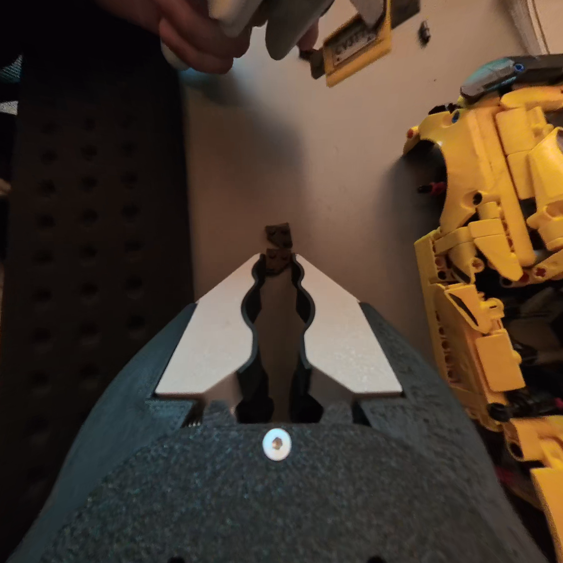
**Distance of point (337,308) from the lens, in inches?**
I'd estimate 3.6 inches.

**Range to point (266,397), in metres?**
That's 0.138 metres.

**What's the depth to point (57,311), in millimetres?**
The depth is 125 millimetres.

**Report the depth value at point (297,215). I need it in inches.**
Around 6.4 inches.

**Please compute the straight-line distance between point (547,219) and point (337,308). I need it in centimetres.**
I'd say 10.0 centimetres.

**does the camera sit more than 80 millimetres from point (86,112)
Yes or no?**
Yes

